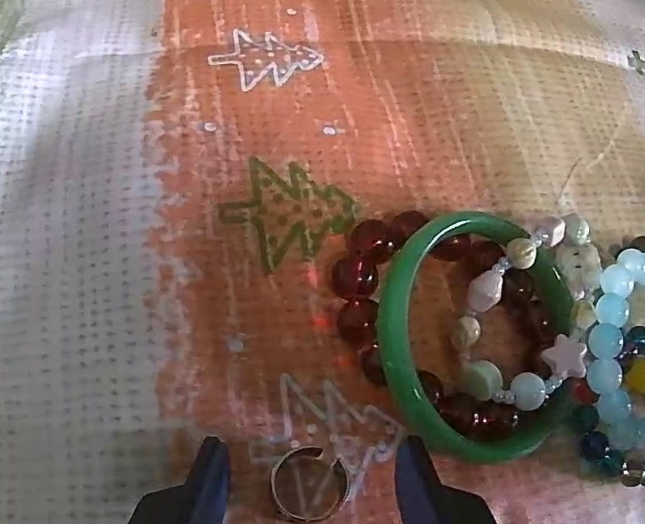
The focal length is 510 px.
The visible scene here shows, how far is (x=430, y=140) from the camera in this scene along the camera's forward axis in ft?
0.577

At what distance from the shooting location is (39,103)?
0.156m

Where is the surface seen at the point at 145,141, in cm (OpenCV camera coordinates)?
(-5.7, -4.0, 15.5)

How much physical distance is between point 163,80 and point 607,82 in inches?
7.74

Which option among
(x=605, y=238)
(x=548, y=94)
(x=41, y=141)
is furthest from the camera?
(x=548, y=94)

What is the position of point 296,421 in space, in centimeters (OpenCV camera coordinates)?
(-0.7, 4.2, 12.7)

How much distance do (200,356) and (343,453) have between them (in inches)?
1.81

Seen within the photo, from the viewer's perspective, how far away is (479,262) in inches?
5.92

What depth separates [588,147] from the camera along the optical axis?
185 millimetres

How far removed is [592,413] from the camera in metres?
0.138

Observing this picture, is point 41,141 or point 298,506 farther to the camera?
point 41,141

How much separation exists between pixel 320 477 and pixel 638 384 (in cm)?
11.6

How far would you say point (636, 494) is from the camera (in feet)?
0.436

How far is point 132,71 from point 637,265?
0.192m

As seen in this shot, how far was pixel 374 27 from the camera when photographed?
19.5 centimetres

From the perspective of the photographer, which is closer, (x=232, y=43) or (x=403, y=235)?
(x=403, y=235)

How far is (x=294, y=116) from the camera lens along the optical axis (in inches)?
6.66

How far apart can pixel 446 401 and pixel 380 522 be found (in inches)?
1.49

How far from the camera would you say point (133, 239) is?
140mm

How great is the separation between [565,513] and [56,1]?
0.278 metres

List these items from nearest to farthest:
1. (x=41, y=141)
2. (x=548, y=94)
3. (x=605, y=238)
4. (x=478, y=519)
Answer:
(x=478, y=519)
(x=41, y=141)
(x=605, y=238)
(x=548, y=94)

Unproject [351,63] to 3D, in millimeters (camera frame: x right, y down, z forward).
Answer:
(11, -77, 184)
